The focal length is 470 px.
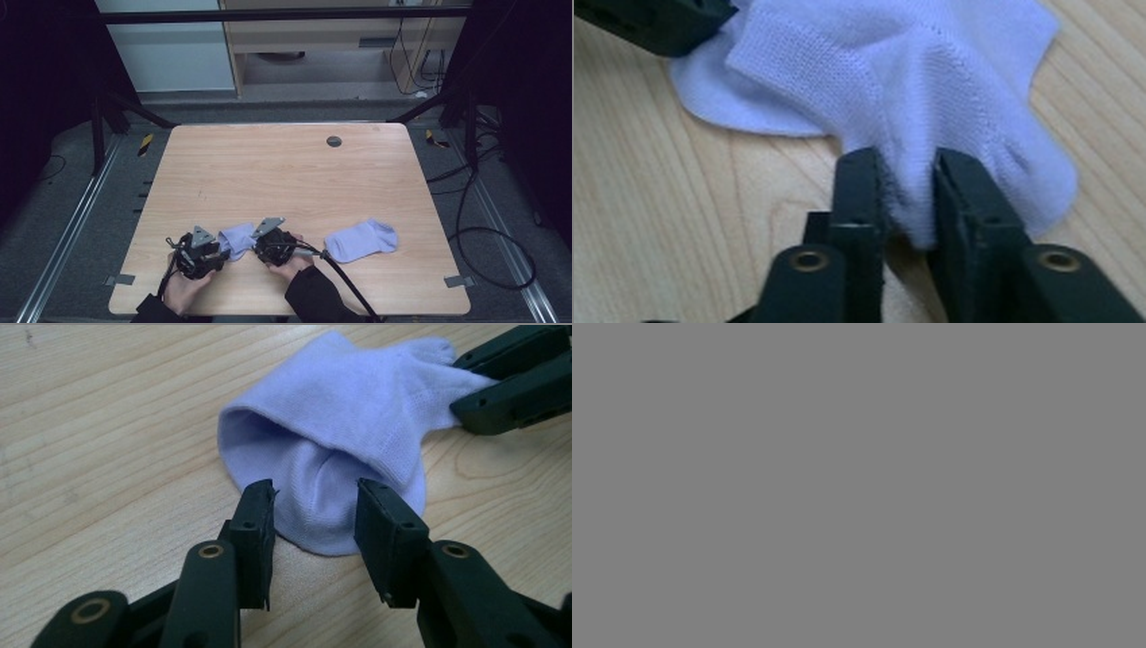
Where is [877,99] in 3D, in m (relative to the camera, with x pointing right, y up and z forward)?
(0.003, 0.012, 0.090)

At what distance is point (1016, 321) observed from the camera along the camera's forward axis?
7.0 centimetres

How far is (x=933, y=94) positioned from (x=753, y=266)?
58 mm

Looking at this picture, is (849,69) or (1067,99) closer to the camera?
(849,69)

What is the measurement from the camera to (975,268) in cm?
7.1

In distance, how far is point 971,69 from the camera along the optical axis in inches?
3.37

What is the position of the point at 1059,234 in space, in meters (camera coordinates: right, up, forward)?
(0.048, -0.018, 0.112)

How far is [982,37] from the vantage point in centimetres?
10.0

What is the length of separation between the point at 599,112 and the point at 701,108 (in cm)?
3.0

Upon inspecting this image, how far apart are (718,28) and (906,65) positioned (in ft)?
0.19

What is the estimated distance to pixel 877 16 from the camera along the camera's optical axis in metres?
0.09

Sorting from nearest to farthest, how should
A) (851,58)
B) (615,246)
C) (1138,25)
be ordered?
(851,58) < (615,246) < (1138,25)

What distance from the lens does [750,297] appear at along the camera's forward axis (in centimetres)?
10.6

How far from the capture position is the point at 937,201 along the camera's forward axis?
84mm

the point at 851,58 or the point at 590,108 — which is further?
the point at 590,108

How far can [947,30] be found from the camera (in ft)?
0.29

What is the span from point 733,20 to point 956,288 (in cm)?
8.6

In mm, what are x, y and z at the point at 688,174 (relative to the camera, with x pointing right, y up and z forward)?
(-44, -3, 119)

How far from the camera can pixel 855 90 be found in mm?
91

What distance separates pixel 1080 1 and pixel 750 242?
0.12 metres

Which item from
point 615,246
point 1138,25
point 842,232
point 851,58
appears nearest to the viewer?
point 842,232

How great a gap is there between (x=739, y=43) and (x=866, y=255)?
2.07 inches
